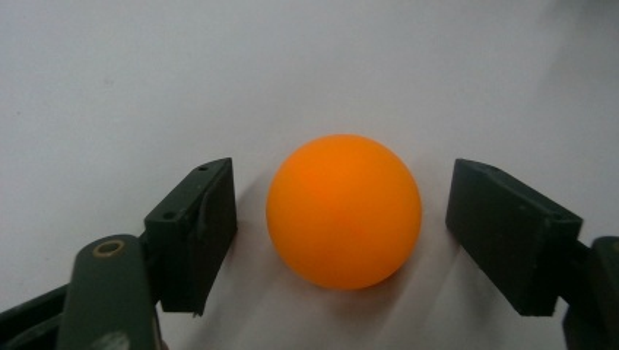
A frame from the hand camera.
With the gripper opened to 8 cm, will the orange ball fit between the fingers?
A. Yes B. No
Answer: A. Yes
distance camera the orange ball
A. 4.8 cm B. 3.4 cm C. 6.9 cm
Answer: C. 6.9 cm
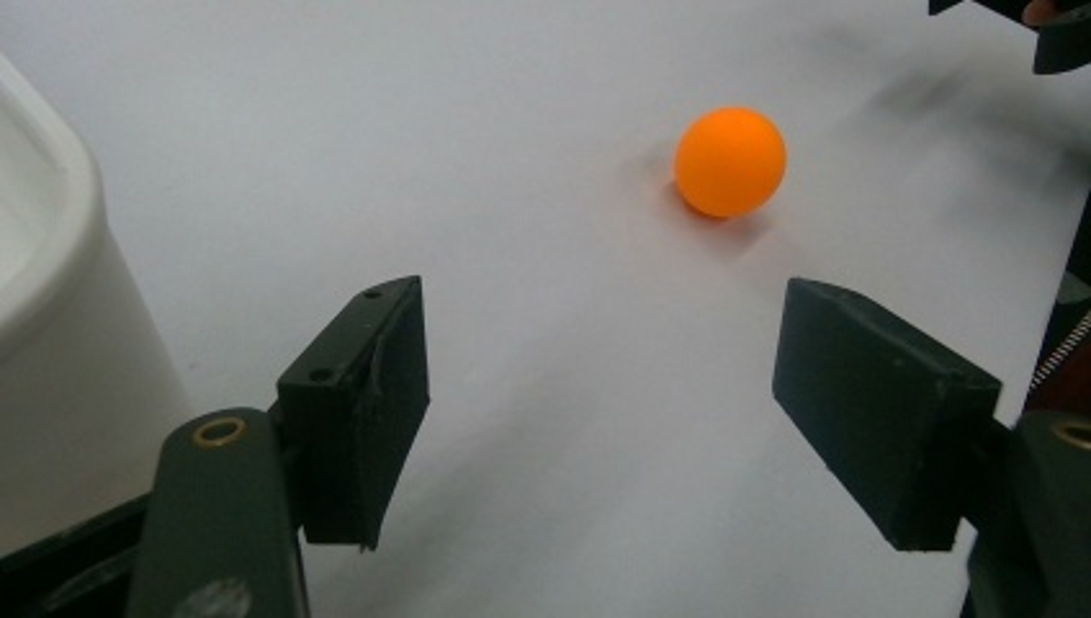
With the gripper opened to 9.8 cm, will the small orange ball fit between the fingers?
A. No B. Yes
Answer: B. Yes
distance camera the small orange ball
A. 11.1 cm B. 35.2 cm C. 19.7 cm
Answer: C. 19.7 cm
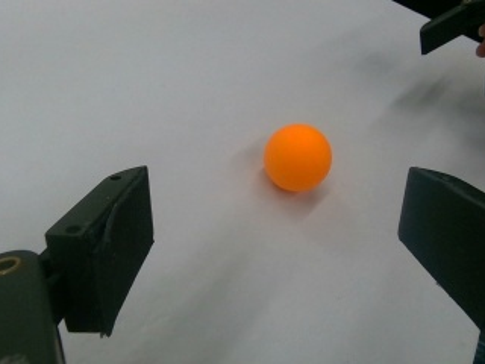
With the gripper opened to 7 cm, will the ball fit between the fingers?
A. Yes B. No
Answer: A. Yes
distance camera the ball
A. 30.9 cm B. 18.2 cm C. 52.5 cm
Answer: B. 18.2 cm
